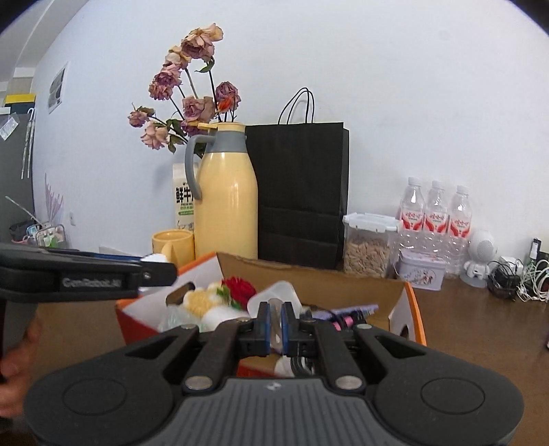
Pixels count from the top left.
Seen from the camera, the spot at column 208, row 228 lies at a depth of 504mm.
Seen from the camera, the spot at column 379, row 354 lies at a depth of 67mm.
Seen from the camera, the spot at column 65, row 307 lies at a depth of 350mm.
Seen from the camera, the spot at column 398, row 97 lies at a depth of 505mm.
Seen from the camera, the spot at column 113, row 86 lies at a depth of 879mm.
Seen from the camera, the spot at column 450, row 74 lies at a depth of 422mm.
